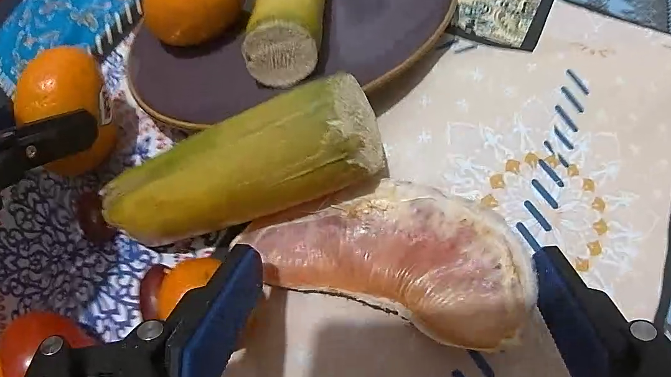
- What's the pink pomelo segment's width? Use millimetres. Just the number.
= 40
- Let me know the depth of the pink pomelo segment. Use millimetres. Just the number.
= 111
